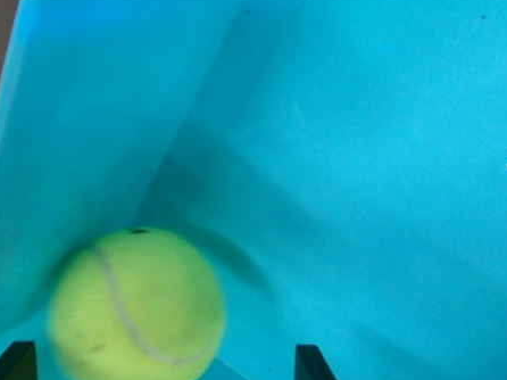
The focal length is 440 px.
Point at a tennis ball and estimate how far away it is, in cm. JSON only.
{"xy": [135, 314], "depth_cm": 14.7}
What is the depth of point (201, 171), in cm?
18.6
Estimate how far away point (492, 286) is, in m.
0.158
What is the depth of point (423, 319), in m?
0.172
